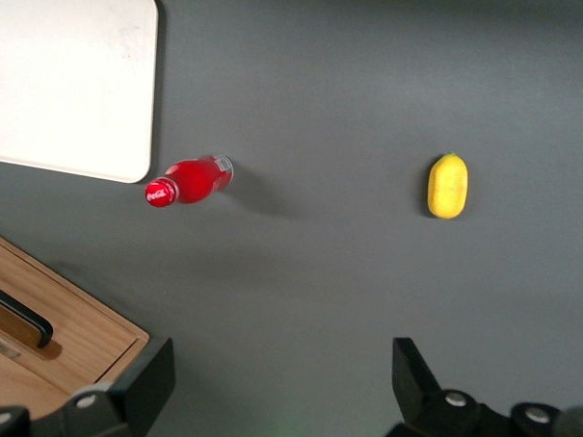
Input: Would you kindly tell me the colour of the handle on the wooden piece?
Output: Black
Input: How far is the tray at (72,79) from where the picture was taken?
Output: 52.8 cm
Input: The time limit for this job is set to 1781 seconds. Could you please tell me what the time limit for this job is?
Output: 1781 seconds
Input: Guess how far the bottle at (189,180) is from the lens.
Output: 41.1 cm
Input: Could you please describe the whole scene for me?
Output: A plain grey surface is seen from above, with a small red bottle near a pale flat panel with rounded corners and a yellow oblong object off to the right. Part of a wooden piece with a black handle shows at the lower left. Two dark gripper fingers reach in from the bottom edge.
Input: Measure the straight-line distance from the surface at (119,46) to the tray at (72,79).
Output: 8.4 cm
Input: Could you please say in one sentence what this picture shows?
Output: It shows a gripper's view of a grey surface holding a red bottle, a yellow oblong object, a pale flat panel and part of a wooden piece with a handle.
